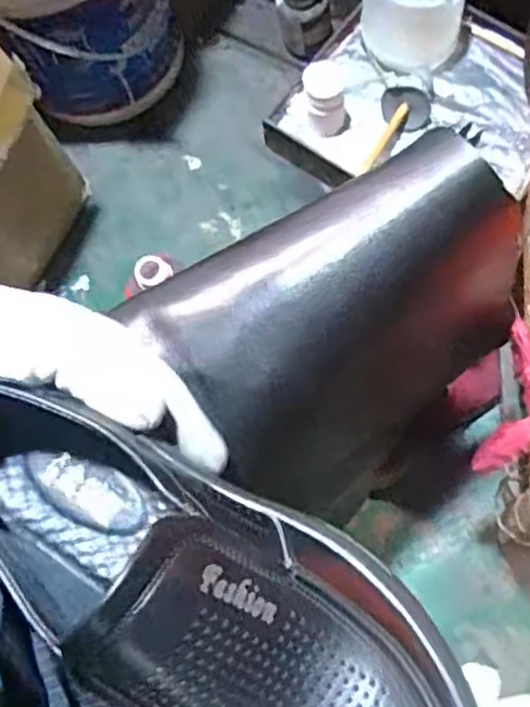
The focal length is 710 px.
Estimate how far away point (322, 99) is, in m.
0.60
